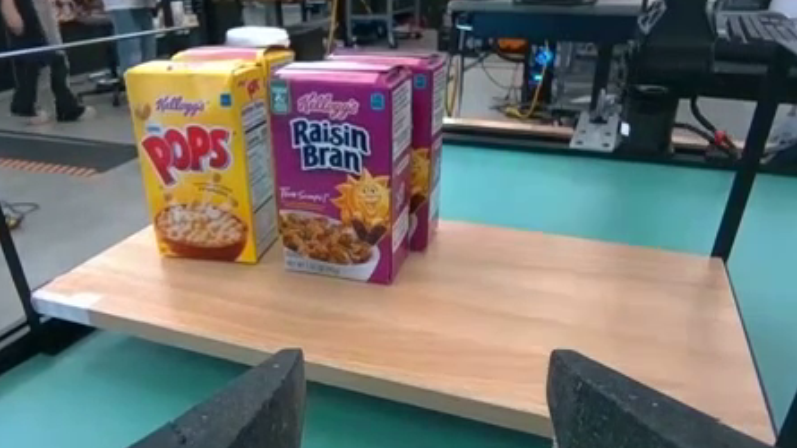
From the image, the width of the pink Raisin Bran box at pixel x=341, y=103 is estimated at 3 inches.
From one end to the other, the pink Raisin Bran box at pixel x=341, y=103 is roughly 5 inches.
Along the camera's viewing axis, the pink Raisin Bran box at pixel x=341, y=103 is 12 inches out.
